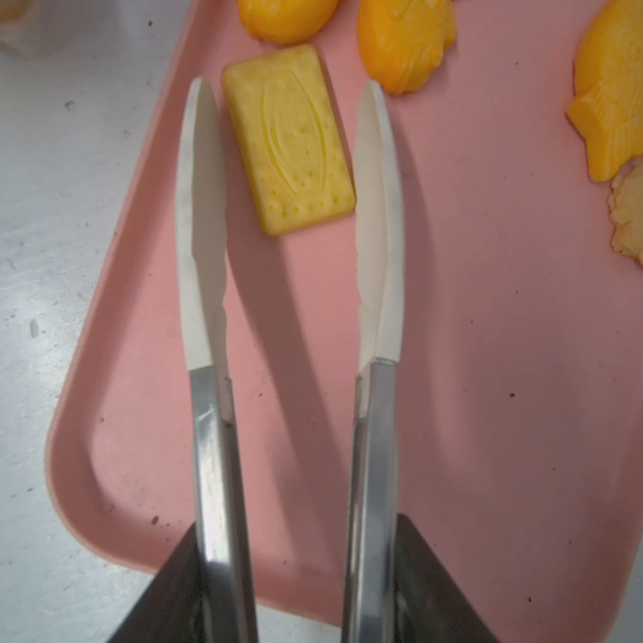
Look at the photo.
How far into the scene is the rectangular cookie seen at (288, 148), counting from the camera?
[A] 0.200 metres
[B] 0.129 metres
B
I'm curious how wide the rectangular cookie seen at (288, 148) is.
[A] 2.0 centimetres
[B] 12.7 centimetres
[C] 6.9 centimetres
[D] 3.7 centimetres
D
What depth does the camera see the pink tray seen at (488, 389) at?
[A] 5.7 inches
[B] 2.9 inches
A
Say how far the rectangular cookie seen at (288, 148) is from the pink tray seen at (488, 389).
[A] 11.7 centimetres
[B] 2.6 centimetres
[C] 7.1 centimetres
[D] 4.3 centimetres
A
